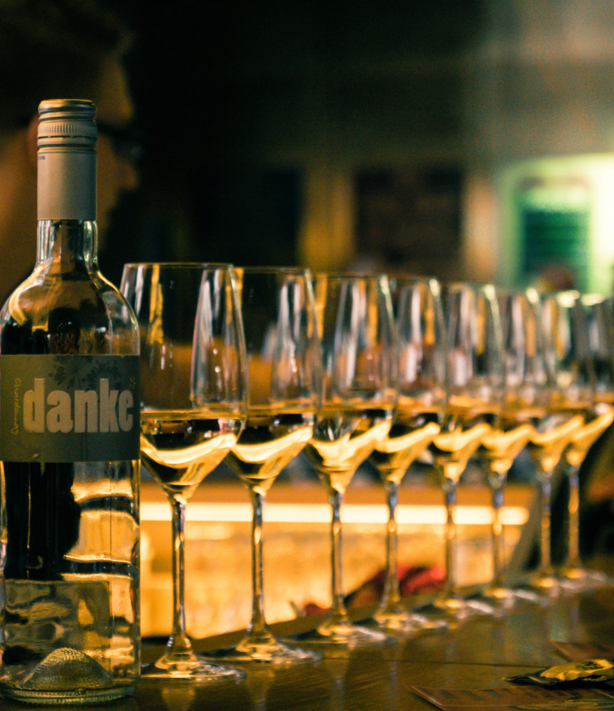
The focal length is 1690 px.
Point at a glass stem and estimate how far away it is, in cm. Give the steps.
Location: (178, 582)
Endpoints: (177, 496), (179, 654)
Size in pixels = sqrt((179 - 177)^2 + (654 - 496)^2) = 158 px
True size: about 8.7 cm
Depth = focal length * true size / size in pixels = 1690 * 8.7 / 158 = 93.1 cm
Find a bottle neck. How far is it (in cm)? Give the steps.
Location: (66, 207)
Endpoints: (66, 147), (68, 270)
Size in pixels = sqrt((68 - 66)^2 + (270 - 147)^2) = 123 px
True size: about 6.4 cm
Depth = focal length * true size / size in pixels = 1690 * 6.4 / 123 = 87.9 cm
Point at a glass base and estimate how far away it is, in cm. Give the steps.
Location: (265, 653)
Endpoints: (207, 653), (320, 654)
Size in pixels = sqrt((320 - 207)^2 + (654 - 653)^2) = 113 px
True size: about 6.5 cm
Depth = focal length * true size / size in pixels = 1690 * 6.5 / 113 = 97.2 cm
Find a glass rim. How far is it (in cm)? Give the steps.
Location: (179, 264)
Endpoints: (123, 264), (233, 264)
Size in pixels = 233 - 123 = 110 px
True size: about 6.1 cm
Depth = focal length * true size / size in pixels = 1690 * 6.1 / 110 = 93.7 cm
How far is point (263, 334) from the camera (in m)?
0.982
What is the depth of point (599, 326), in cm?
137.8
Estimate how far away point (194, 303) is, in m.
0.932
